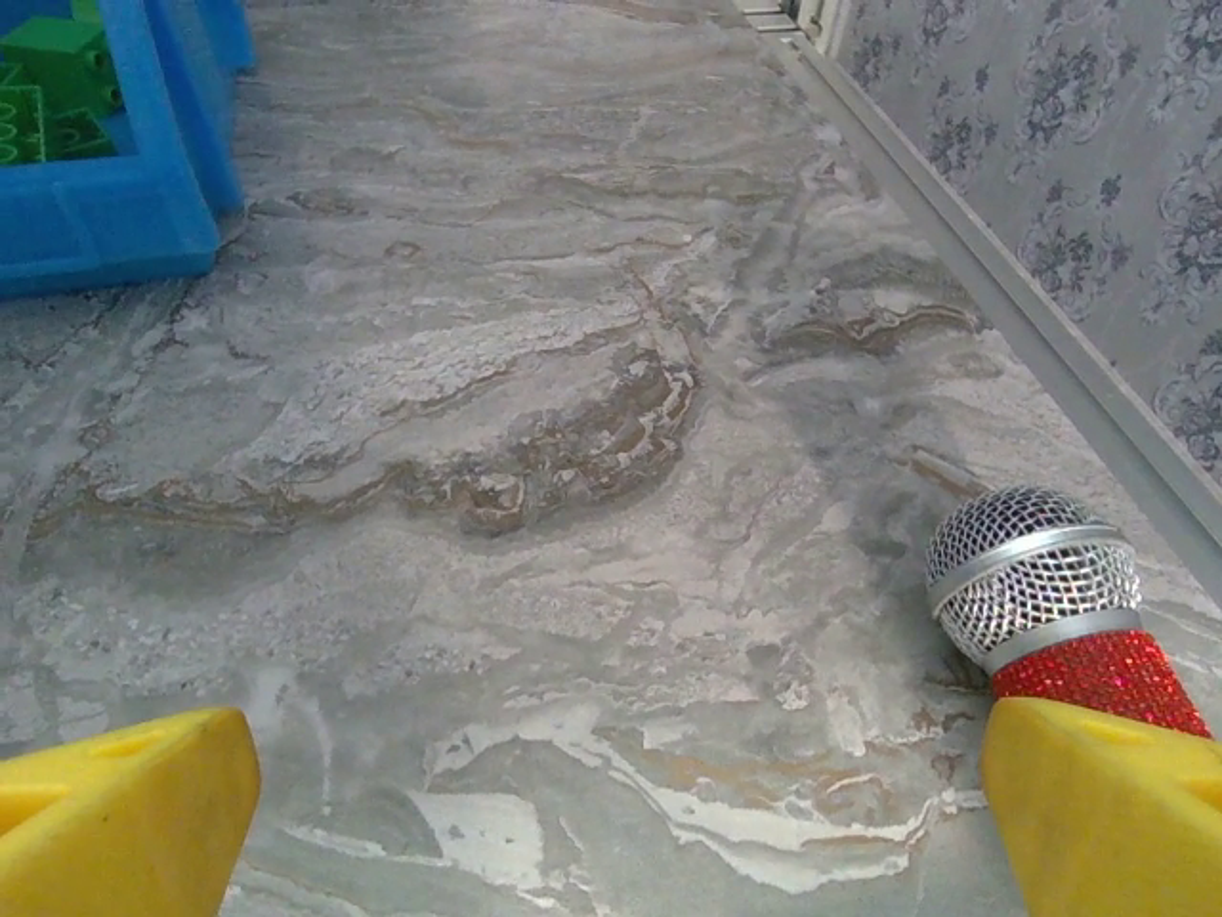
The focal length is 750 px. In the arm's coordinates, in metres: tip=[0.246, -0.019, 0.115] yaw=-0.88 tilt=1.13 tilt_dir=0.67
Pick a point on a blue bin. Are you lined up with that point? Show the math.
Blue bin: at (128, 218)
Spot straight below the gripper: (608, 894)
Gap right in the image ≈ -0.168 m
Gap up in the image ≈ 0.200 m
Image right, in the arm's axes = (cos(yaw), sin(yaw)) = (cos(-0.88), sin(-0.88)) = (0.637, -0.771)
Image up, in the arm's axes = (-sin(yaw), cos(yaw)) = (0.771, 0.637)
Move = gap right · image right + gap up · image up = -0.168 · (0.637, -0.771) + 0.200 · (0.771, 0.637) = (0.047, 0.257) m
Goal = tip + move = (0.246, -0.019) + (0.047, 0.257) = (0.293, 0.238) m
Length of the move = √(0.047² + 0.257²) = 0.261 m
Lined up (within 0.02 m)? 0.261 ≥ 0.02, so no
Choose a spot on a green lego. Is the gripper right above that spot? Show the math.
Green lego: at (65, 56)
Spot straight below the gripper: (608, 894)
Gap right in the image ≈ -0.253 m
Gap up in the image ≈ 0.336 m
Image right, in the arm's axes = (cos(yaw), sin(yaw)) = (cos(-0.88), sin(-0.88)) = (0.637, -0.771)
Image up, in the arm's axes = (-sin(yaw), cos(yaw)) = (0.771, 0.637)
Move = gap right · image right + gap up · image up = -0.253 · (0.637, -0.771) + 0.336 · (0.771, 0.637) = (0.098, 0.409) m
Goal = tip + move = (0.246, -0.019) + (0.098, 0.409) = (0.344, 0.390) m
Length of the move = √(0.098² + 0.409²) = 0.421 m
Lined up (within 0.02 m)? 0.421 ≥ 0.02, so no
